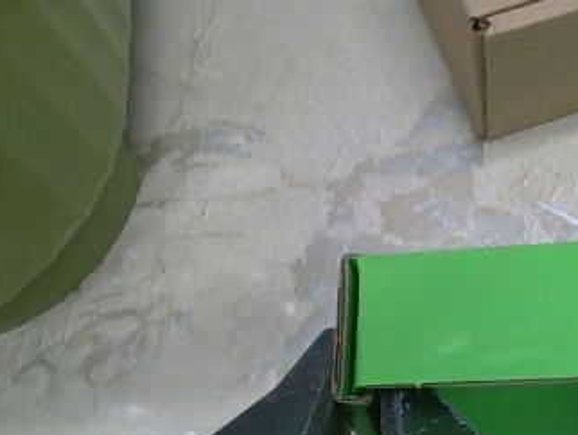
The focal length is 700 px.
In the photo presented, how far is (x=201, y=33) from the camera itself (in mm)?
250

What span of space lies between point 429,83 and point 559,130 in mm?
43

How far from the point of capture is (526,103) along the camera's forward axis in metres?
0.187

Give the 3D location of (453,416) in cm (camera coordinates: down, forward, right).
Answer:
(2.8, 9.5, 2.3)

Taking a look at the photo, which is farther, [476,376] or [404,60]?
[404,60]

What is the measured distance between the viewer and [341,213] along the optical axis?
8.18 inches

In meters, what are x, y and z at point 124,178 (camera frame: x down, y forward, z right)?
(-0.011, 0.220, -0.048)

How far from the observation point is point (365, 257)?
114mm

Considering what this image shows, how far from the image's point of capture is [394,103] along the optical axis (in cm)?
21.8

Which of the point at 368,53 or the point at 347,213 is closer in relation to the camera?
the point at 347,213

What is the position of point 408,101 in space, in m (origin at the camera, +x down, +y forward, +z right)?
(-0.036, 0.217, 0.037)

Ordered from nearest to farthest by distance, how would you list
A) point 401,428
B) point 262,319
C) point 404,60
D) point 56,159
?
1. point 401,428
2. point 56,159
3. point 262,319
4. point 404,60

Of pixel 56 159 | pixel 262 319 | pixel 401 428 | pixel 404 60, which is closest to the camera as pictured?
pixel 401 428

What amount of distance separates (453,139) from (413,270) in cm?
10.8

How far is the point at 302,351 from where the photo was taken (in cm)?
19.4

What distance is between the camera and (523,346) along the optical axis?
0.098 m

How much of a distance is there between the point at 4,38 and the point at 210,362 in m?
0.096

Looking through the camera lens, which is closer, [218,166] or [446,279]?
[446,279]

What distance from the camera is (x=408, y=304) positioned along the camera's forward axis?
10.7cm

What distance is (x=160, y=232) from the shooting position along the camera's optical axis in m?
0.222

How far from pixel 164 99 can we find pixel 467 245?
113 mm

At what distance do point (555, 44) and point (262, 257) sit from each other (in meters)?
0.101
